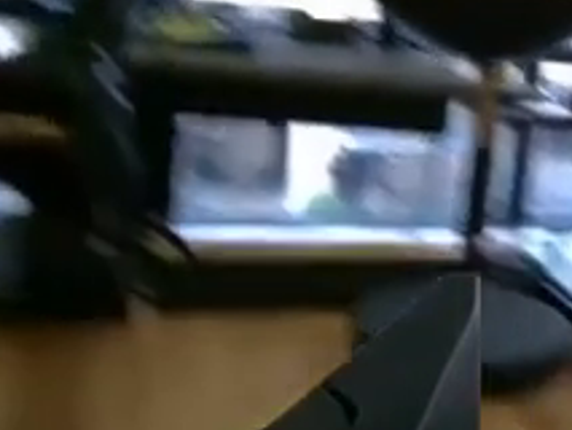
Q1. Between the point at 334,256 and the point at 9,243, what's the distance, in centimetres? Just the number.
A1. 24.2

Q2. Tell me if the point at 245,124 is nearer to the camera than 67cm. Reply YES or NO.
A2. NO

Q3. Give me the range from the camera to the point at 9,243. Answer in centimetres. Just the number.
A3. 66.7

